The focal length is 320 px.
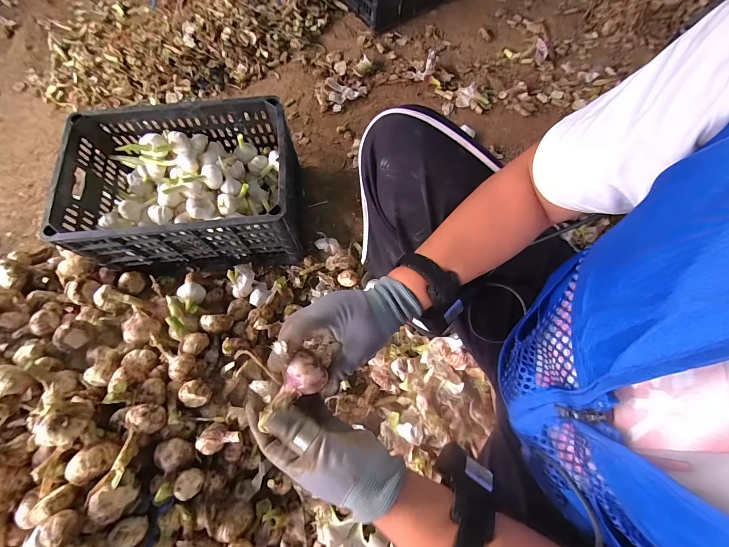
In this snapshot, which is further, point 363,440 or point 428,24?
point 428,24

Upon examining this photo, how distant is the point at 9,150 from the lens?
0.969 m

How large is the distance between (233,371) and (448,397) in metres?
0.420

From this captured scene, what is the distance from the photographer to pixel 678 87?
18.4cm

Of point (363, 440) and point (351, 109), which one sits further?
point (351, 109)

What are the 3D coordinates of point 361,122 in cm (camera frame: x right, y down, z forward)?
(-0.8, -45.9, 98.4)

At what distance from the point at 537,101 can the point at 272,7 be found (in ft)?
3.038

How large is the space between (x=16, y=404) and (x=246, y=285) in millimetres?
434

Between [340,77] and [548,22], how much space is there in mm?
822

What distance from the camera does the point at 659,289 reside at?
0.170 metres

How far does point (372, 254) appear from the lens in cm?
61.4

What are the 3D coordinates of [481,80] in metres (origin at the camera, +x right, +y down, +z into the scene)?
(0.372, -0.615, 1.029)

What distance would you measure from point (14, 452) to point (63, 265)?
1.234 ft

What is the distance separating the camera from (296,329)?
1.017 feet

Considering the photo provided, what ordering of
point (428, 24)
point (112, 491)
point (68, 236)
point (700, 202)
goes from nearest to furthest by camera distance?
point (700, 202) → point (112, 491) → point (68, 236) → point (428, 24)

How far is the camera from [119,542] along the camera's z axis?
0.491 m

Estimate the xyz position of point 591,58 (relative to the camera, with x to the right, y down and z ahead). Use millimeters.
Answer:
(769, -728, 1093)

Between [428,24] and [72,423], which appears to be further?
[428,24]

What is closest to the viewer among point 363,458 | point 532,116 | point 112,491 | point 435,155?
point 363,458

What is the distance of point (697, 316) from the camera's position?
0.154 m

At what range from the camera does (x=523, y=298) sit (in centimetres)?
39.8

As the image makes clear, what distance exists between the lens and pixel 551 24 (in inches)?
46.60

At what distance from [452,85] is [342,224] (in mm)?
601
